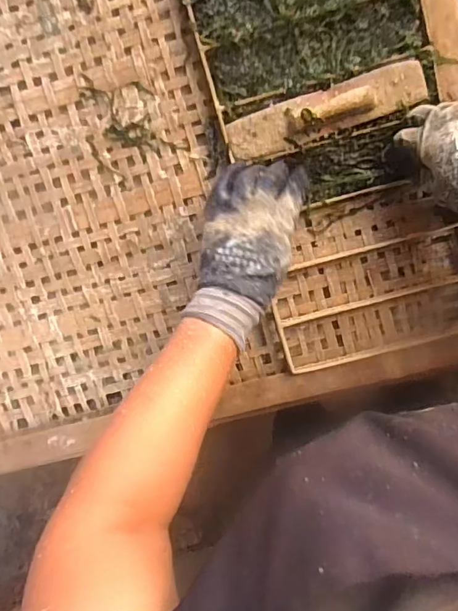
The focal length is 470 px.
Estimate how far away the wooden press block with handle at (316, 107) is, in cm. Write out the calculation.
Opposite edges: (228, 146), (425, 79)
Physical size ≈ 21.2 cm
Size in pixels = √((425 - 228)² + (146 - 79)²) = 208 px
Distance = focal length × physical size / size in pixels = 470 × 21.2 / 208 = 47.9 cm
